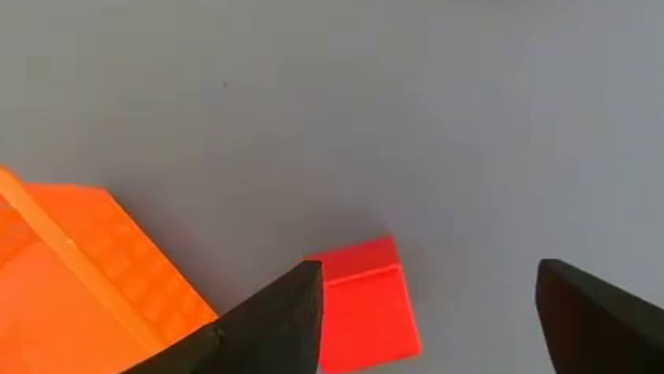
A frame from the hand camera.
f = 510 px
**Question:** Give the horizontal offset in the image from the fingertips to the orange tray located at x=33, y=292.
A) right: 12.3 cm
B) left: 12.3 cm
**Answer:** B)

**Question:** Can you tell me the distance from the gripper's fingers to the small red cube located at x=369, y=325?
A) 4.2 cm
B) 2.9 cm
**Answer:** A)

**Question:** Would moving the gripper 2 cm in its pointing direction leave it still before the orange tray?
A) Yes
B) No
**Answer:** A)

**Question:** For the tool to point directly at the orange tray, does it move up or down in the camera picture?
A) up
B) down
**Answer:** B)

